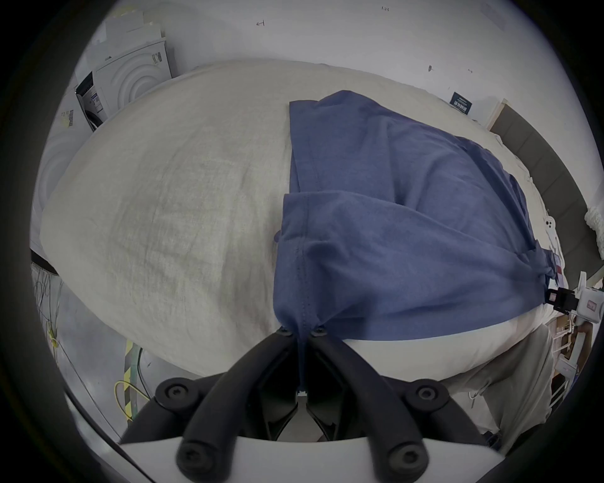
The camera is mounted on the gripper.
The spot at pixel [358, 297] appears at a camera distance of 12 cm.
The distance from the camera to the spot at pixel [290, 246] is 13 cm.
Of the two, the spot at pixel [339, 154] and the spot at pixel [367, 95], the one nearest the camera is the spot at pixel [339, 154].
